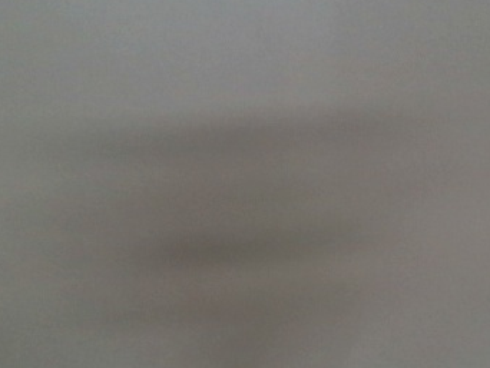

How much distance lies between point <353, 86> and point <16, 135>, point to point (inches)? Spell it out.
twelve inches

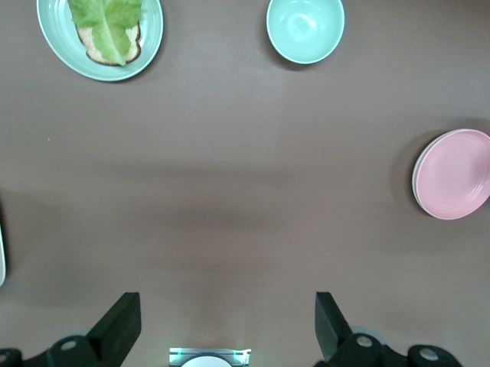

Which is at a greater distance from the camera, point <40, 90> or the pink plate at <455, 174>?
the pink plate at <455, 174>

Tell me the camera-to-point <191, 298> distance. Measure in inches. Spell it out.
twenty-seven inches

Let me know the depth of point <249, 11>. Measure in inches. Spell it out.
twenty-one inches

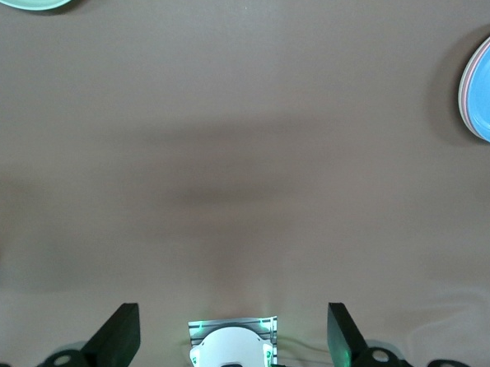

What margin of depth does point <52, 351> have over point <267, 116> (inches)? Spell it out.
seven inches

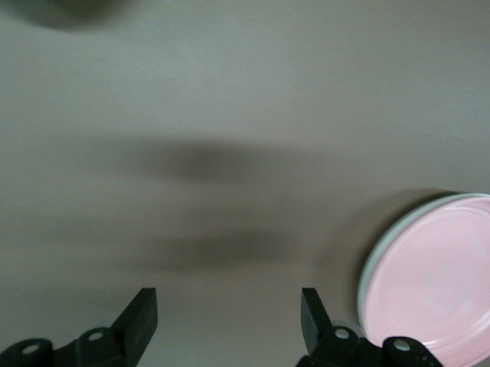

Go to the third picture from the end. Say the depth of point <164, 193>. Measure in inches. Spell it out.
twenty-four inches

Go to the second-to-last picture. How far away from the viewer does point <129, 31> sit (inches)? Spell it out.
nineteen inches

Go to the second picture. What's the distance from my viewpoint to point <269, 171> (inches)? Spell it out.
twenty-four inches

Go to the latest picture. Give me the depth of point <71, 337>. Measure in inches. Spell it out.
eleven inches

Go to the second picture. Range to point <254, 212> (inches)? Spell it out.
twenty-five inches

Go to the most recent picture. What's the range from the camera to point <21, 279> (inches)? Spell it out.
ten inches

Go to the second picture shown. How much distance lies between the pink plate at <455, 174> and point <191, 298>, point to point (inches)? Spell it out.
twenty-six inches

